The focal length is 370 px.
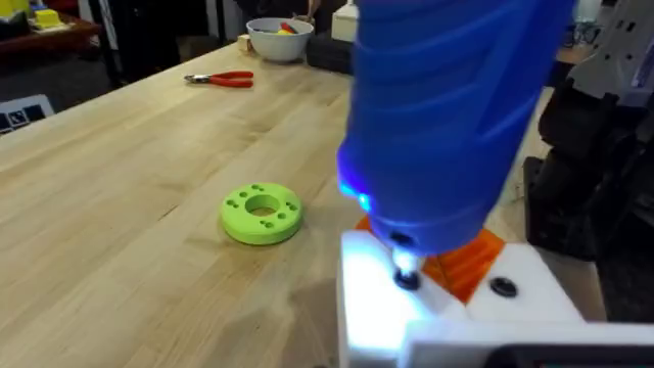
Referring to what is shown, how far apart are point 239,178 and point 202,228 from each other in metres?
0.101

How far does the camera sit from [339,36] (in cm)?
82.2

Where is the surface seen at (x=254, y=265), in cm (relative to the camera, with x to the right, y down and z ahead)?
(-6.8, 7.6, 36.7)

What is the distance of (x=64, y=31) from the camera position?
1.308 m

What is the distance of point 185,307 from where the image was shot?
0.323 m

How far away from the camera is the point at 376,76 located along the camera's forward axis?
100 mm

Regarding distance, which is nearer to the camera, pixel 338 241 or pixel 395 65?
pixel 395 65

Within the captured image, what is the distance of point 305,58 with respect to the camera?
0.895 m

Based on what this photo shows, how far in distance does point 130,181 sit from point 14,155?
172mm

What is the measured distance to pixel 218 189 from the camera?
0.461m

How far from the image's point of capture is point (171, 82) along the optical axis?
2.381ft

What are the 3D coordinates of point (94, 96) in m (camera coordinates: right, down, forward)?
(-1.653, -0.657, 2.679)

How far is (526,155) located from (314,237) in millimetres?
391

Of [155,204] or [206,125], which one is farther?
[206,125]

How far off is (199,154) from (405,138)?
465mm

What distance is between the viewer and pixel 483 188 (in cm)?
11.3

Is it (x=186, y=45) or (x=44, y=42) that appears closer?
(x=44, y=42)

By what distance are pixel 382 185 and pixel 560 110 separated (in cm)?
37.8

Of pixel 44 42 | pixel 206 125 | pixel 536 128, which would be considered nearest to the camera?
pixel 206 125

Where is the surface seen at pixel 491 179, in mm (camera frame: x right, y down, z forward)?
(50, -3, 111)

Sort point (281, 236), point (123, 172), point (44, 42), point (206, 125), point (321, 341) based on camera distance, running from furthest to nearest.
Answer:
1. point (44, 42)
2. point (206, 125)
3. point (123, 172)
4. point (281, 236)
5. point (321, 341)

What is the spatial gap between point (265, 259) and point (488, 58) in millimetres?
318

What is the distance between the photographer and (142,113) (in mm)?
609
